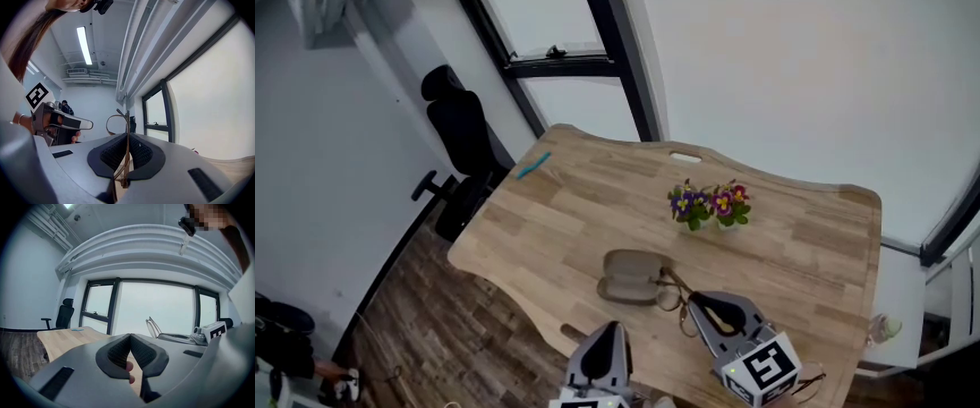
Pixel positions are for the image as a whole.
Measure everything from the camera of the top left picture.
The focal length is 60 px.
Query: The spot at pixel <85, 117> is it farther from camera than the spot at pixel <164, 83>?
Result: yep
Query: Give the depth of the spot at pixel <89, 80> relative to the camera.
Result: approximately 2.6 meters
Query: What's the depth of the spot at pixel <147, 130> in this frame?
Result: approximately 1.6 meters
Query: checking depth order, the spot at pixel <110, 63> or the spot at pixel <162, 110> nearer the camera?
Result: the spot at pixel <162, 110>
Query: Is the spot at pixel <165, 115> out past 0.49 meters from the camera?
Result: yep
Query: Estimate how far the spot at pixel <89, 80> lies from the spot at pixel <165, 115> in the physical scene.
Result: approximately 3.1 meters
